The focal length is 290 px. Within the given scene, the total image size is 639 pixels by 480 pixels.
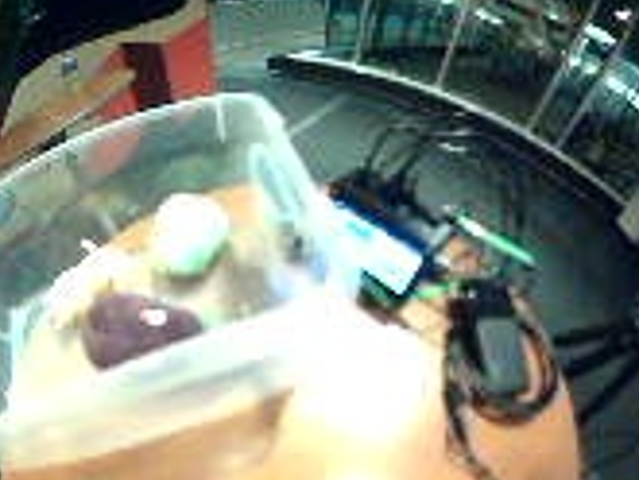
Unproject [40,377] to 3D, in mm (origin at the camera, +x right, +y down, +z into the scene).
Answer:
(-333, 137, 224)

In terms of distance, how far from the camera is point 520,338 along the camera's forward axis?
1.003ft

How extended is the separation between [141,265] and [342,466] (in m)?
0.348

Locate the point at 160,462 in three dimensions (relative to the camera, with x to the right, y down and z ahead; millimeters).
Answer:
(-161, 217, 208)

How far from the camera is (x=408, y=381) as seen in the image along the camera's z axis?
29.2cm

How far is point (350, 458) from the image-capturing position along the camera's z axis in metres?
0.232

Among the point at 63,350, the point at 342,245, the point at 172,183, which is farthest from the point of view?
the point at 172,183

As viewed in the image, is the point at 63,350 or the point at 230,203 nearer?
the point at 63,350

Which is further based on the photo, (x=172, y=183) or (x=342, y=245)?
(x=172, y=183)

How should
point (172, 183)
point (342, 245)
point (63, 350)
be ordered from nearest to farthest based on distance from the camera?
point (342, 245)
point (63, 350)
point (172, 183)

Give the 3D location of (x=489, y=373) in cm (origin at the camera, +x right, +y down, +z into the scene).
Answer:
(19.4, 13.1, 27.9)

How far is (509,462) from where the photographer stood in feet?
0.749

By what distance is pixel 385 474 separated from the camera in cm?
22.1

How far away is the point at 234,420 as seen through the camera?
24.9 cm

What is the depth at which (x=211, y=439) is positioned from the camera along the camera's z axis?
9.16 inches

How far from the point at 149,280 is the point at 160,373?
0.253 m

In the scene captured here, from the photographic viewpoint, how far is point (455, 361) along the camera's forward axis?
0.993 feet

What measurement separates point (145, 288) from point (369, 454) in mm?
326

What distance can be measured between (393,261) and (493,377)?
17.1 centimetres

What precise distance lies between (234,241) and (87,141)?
0.219m

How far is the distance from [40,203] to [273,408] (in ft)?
1.240

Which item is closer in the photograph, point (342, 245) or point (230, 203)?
point (342, 245)

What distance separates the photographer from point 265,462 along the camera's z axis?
22.3 cm
